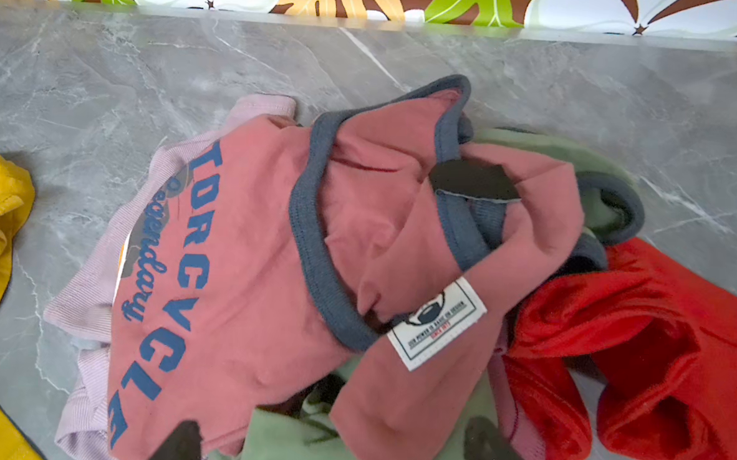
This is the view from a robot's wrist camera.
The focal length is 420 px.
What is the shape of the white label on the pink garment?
The white label is rectangular.
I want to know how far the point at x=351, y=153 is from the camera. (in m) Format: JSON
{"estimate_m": 0.247}
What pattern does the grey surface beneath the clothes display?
The grey surface displays a marble-like pattern with pale veins.
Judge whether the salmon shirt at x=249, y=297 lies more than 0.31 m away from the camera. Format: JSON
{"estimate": false}
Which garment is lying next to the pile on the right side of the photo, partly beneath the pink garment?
A bright red garment lies on the right side, partly beneath the pink one.
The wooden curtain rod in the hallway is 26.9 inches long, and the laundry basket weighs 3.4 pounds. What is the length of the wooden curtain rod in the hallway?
The wooden curtain rod in the hallway is 26.9 inches long.
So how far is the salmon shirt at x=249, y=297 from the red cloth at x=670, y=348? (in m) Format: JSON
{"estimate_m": 0.198}
